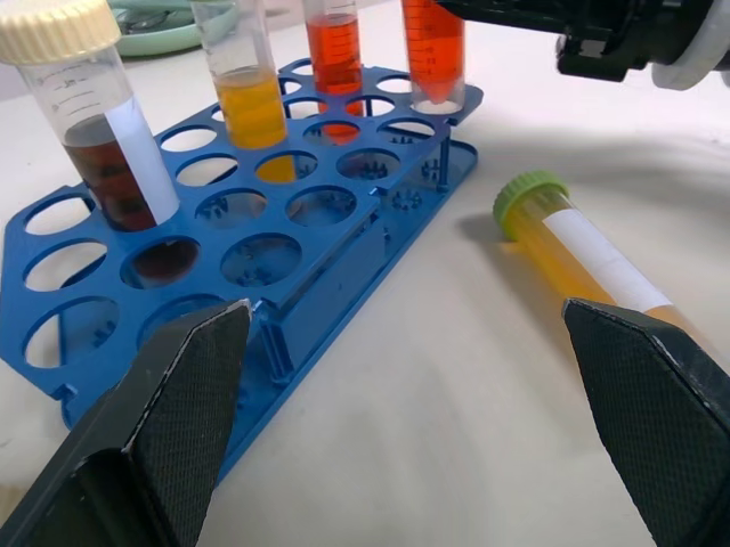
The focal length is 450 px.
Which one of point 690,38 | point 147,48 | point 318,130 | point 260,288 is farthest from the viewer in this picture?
point 147,48

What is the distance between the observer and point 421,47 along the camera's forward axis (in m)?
0.214

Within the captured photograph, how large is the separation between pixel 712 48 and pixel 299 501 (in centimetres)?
22.0

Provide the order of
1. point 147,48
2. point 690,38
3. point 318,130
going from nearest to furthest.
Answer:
point 690,38 < point 318,130 < point 147,48

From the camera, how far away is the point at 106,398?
6.2 cm

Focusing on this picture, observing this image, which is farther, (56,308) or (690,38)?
(690,38)

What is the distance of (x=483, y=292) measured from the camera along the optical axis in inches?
7.75

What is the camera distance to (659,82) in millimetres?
194

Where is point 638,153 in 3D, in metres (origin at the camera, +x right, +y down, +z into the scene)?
(0.160, -0.071, 0.261)

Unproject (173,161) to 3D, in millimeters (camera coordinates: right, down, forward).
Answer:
(-89, -54, 211)

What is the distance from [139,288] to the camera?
6.40 inches

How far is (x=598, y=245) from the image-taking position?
175 millimetres

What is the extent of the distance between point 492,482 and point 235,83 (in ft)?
0.603

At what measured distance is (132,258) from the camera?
164 millimetres

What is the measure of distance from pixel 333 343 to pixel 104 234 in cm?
9.8

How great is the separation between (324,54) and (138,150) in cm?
13.1

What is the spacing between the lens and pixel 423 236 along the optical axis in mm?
229

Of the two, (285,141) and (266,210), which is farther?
(285,141)

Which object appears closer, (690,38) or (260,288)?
(260,288)

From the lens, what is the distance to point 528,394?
159 mm

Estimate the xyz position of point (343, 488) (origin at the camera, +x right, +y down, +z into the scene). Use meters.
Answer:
(-0.006, 0.067, 0.141)

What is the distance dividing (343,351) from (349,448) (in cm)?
4.1

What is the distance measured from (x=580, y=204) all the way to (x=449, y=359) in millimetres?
121
